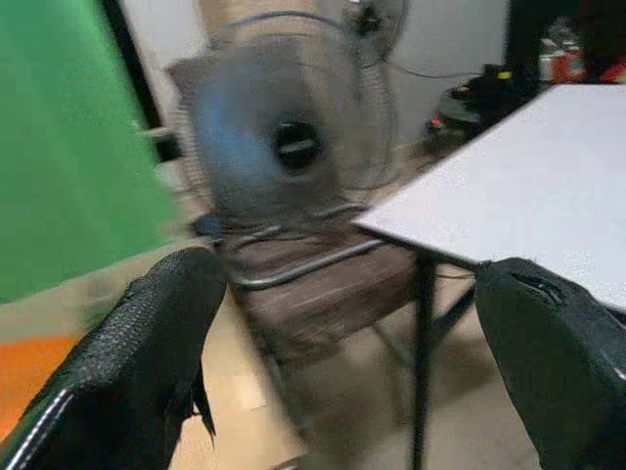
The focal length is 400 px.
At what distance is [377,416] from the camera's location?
3.243ft

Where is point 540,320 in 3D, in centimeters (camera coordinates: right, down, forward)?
(4.2, 1.6, 7.3)

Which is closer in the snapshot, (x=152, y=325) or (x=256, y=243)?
(x=152, y=325)

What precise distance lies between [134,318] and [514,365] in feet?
0.245

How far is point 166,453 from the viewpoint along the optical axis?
7.0 centimetres

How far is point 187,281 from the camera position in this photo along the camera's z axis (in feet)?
0.264

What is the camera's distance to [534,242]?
40.7cm

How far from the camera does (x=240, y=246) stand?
3.009ft

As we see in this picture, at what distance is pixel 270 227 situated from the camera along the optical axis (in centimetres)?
92.1

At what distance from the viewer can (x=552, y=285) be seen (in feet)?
0.253

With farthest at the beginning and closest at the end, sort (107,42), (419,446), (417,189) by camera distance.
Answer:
(419,446), (417,189), (107,42)

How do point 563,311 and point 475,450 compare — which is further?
point 475,450

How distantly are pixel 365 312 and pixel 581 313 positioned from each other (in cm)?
80.0

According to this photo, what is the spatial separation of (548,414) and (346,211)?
2.955 feet

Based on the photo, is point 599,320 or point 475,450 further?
point 475,450

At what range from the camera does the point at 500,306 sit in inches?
3.44

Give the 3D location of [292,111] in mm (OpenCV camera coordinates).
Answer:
(-46, -255, 821)

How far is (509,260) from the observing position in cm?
9.3

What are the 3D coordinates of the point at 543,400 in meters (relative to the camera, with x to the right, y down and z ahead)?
(0.043, 0.031, 0.074)

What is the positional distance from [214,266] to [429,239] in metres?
0.379

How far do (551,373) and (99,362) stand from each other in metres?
0.075

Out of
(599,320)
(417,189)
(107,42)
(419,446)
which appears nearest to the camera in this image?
(599,320)

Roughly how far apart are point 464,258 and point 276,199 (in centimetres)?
53.5
